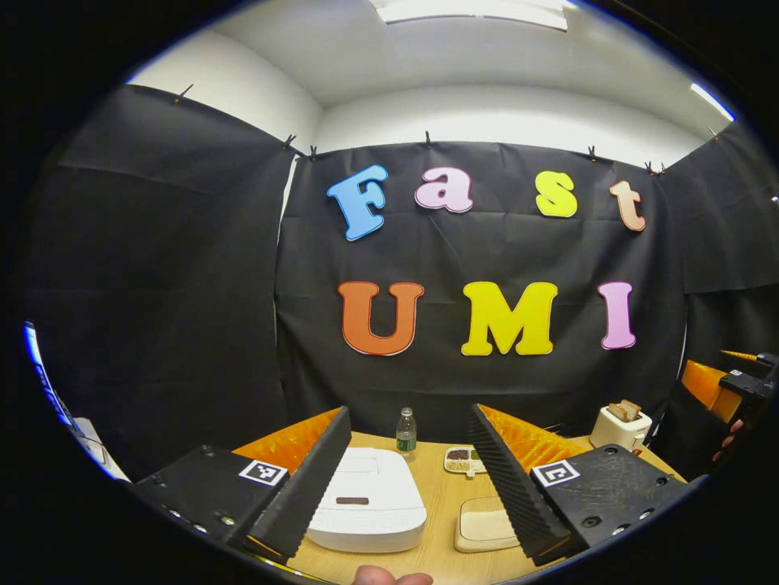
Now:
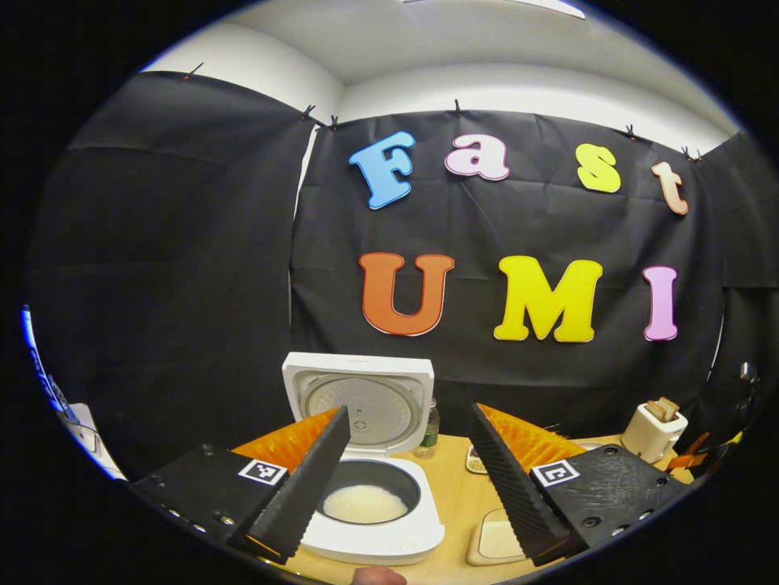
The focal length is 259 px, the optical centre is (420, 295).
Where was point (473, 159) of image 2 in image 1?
[440, 193]
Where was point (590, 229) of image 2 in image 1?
[547, 252]
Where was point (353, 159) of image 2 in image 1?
[331, 192]
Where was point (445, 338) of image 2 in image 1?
[418, 356]
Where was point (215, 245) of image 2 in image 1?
[208, 274]
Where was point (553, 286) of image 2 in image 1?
[512, 307]
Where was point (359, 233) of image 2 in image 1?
[338, 263]
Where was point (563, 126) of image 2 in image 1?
[526, 154]
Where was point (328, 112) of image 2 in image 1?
[307, 141]
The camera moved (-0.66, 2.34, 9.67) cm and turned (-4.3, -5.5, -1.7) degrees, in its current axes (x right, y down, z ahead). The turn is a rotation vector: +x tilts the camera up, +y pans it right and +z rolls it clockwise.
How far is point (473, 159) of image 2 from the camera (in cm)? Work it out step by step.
Same point in image 1: (440, 193)
Lens distortion: too large to triangulate
Depth ≈ 74.7 cm
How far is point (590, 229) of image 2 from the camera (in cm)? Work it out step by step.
Same point in image 1: (547, 252)
Lens distortion: too large to triangulate
Depth ≈ 64.8 cm
